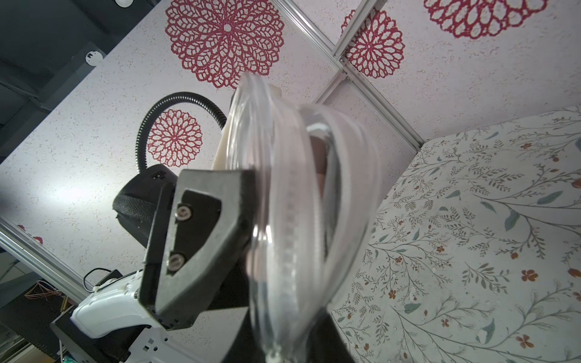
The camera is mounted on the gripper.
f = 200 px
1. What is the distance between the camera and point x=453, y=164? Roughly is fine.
52cm
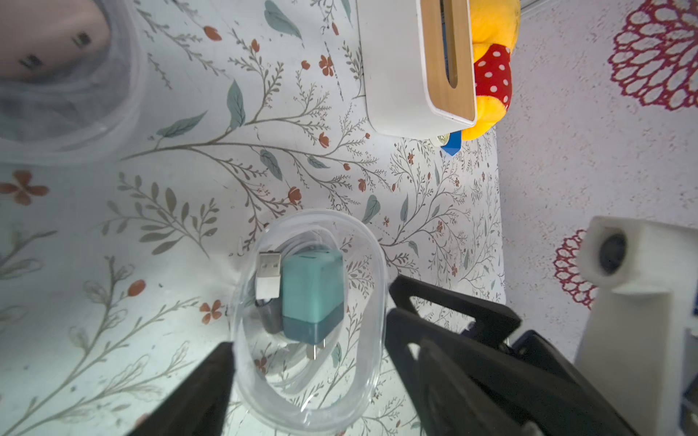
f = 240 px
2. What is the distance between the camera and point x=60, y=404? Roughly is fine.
10cm
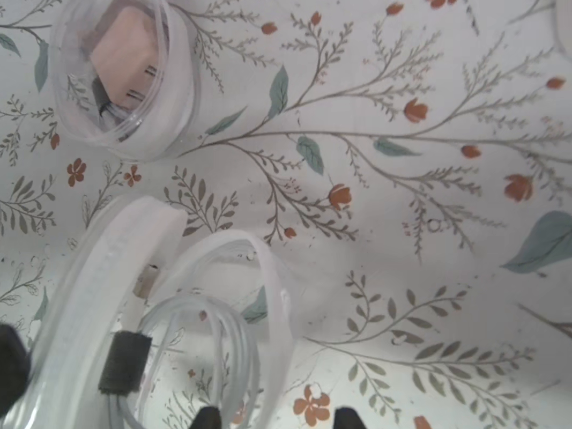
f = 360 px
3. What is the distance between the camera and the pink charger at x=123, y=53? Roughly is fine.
20cm
